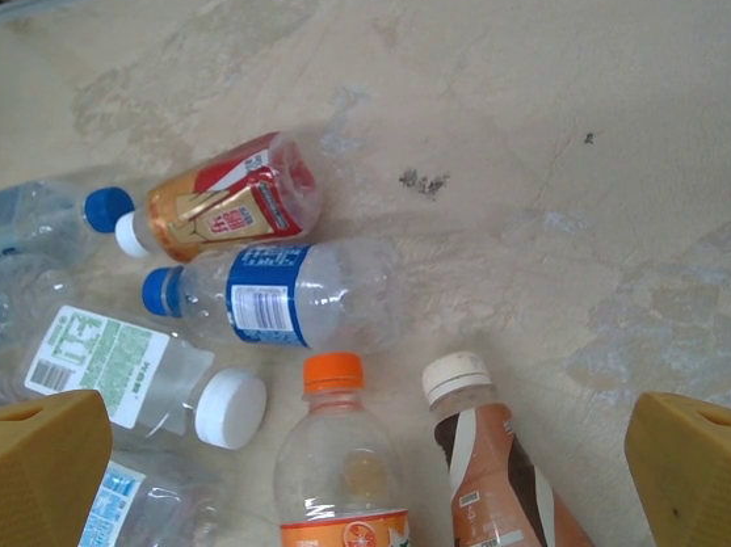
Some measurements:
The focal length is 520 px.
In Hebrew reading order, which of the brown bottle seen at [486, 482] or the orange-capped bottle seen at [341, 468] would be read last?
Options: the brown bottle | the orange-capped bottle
the orange-capped bottle
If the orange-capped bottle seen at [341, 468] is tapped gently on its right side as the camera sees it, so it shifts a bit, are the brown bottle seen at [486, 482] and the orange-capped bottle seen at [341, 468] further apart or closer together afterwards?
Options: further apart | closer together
further apart
